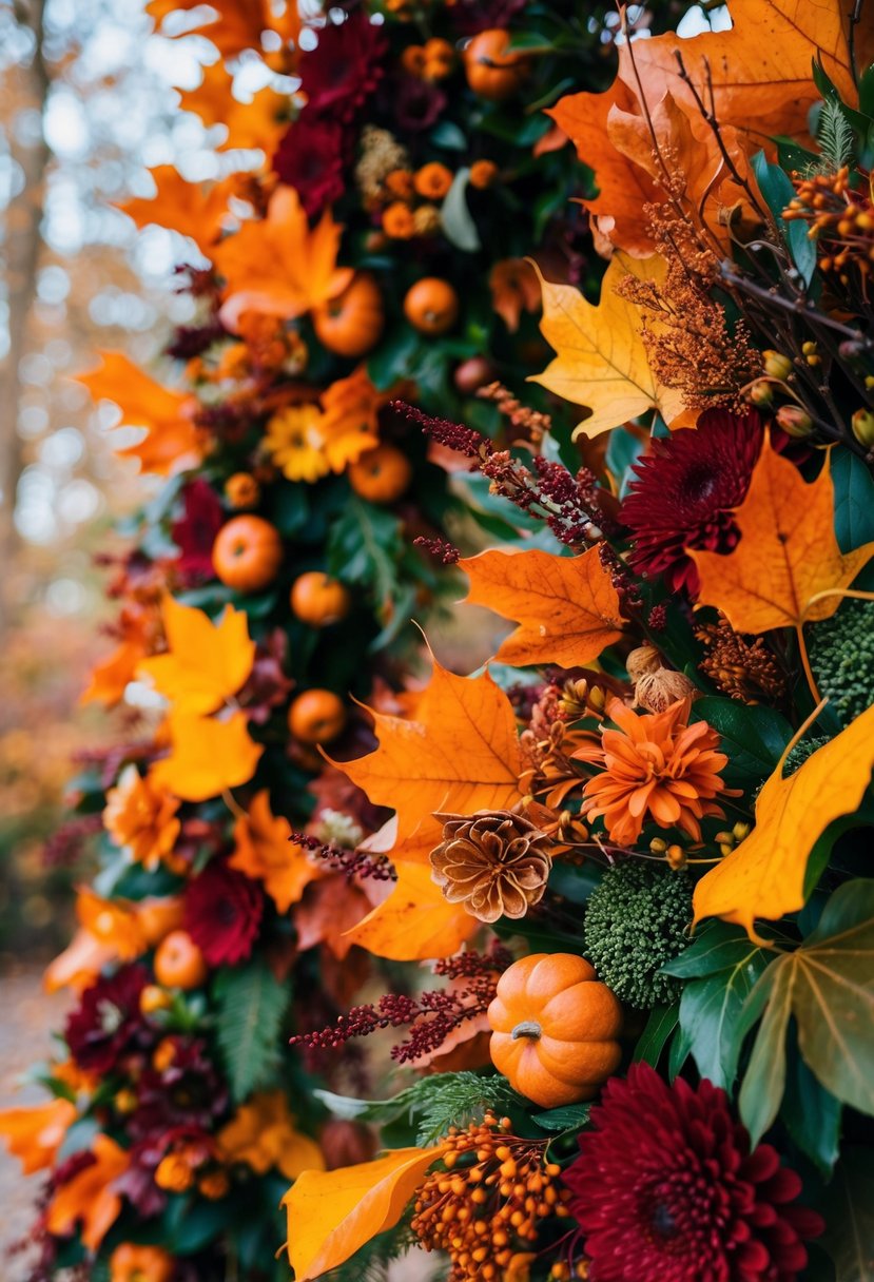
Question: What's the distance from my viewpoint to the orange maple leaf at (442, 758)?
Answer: 63.5 cm

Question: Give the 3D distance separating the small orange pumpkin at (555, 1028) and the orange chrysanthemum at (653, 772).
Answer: 13.3 cm

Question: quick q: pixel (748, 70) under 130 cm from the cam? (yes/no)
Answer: yes

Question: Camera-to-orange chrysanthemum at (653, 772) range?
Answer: 55.7 cm

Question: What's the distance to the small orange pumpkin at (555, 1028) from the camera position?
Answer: 57.6 cm

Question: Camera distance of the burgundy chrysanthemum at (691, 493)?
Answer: 58.8 cm

